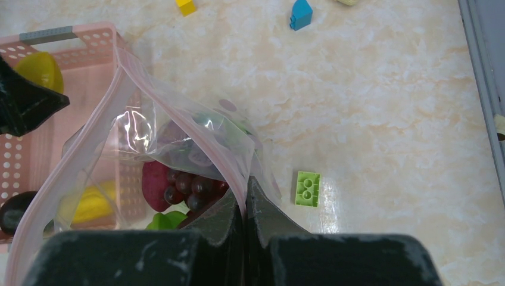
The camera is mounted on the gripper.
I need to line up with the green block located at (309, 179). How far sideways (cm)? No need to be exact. right 8
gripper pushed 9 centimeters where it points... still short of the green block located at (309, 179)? Yes
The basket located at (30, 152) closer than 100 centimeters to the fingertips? Yes
